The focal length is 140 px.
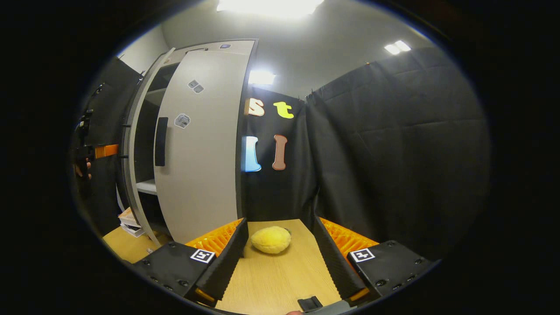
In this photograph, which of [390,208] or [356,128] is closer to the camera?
[390,208]

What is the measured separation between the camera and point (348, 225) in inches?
30.60

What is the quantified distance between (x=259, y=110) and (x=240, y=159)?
746mm

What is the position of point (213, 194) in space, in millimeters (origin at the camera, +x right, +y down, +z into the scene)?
(-208, 120, 386)

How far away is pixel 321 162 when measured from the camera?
1.048 metres

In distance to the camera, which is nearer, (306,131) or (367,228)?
(367,228)

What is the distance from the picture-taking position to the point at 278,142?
40.34 inches

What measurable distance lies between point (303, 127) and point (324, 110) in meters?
0.255

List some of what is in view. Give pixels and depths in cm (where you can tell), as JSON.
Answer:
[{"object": "shelf", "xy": [146, 186]}, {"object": "wooden table", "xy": [280, 280]}, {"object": "yellow soft toy", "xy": [271, 239], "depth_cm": 51.4}]

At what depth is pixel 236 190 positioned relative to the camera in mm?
407

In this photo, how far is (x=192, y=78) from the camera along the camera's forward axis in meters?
0.327

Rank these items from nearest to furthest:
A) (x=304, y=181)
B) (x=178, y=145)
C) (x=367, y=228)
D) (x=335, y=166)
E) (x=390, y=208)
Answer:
(x=178, y=145) → (x=390, y=208) → (x=367, y=228) → (x=335, y=166) → (x=304, y=181)

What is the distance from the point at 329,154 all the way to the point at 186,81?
1.015m

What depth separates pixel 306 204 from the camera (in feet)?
3.571

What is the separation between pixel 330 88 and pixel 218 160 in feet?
3.552

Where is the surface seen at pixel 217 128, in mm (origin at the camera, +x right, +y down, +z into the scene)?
(-187, -109, 376)

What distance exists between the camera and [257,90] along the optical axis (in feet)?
3.541

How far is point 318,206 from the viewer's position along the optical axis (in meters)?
1.070
